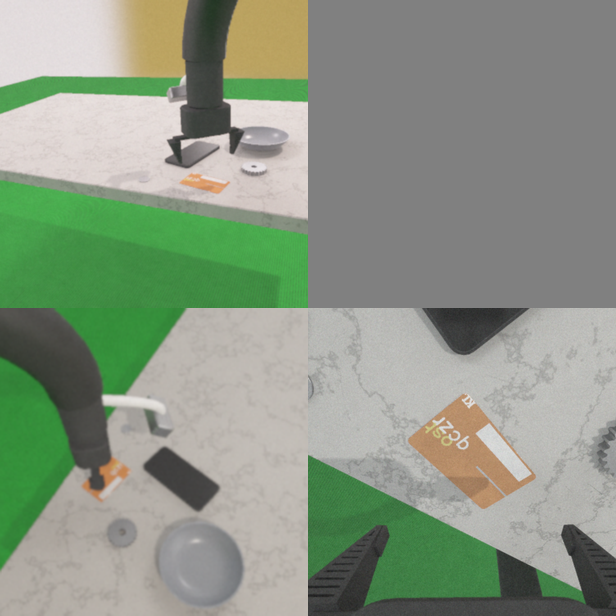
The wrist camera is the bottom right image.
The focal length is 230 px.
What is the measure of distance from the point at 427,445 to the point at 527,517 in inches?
4.27

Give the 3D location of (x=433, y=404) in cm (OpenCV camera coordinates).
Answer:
(-1.7, -3.6, 15.0)

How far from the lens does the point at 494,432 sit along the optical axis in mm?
158

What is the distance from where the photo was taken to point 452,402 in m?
0.148

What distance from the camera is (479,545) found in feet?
4.046

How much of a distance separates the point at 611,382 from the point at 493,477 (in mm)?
100

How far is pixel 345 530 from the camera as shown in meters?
1.197

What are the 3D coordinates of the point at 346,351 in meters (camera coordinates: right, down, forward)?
(-0.064, -0.062, 0.136)

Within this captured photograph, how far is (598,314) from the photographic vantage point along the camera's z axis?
119 millimetres

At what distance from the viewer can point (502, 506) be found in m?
0.196

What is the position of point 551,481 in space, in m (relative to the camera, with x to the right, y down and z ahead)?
(0.072, 0.016, 0.179)

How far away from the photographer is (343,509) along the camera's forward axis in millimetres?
1122

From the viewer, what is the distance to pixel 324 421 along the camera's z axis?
16.1 centimetres

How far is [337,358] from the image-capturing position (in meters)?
0.139

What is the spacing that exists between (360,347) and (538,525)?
19.0 centimetres
